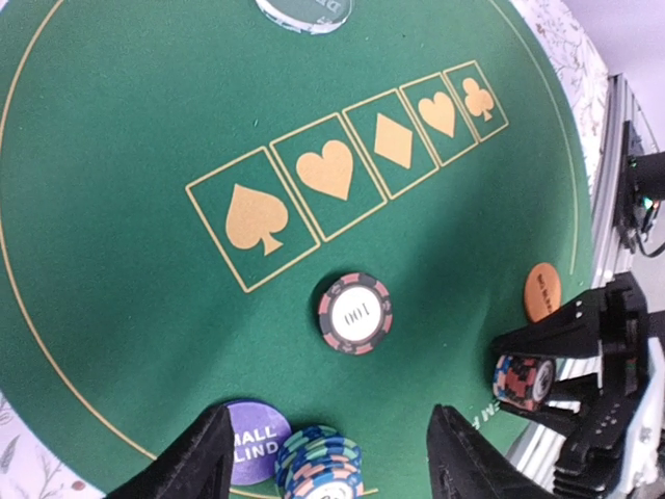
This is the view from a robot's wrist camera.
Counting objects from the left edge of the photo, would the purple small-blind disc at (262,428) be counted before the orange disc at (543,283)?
yes

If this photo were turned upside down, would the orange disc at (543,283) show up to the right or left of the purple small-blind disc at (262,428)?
left

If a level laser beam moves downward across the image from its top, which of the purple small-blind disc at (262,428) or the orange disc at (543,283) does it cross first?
the orange disc

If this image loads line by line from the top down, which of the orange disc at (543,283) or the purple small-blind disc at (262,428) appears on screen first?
the orange disc

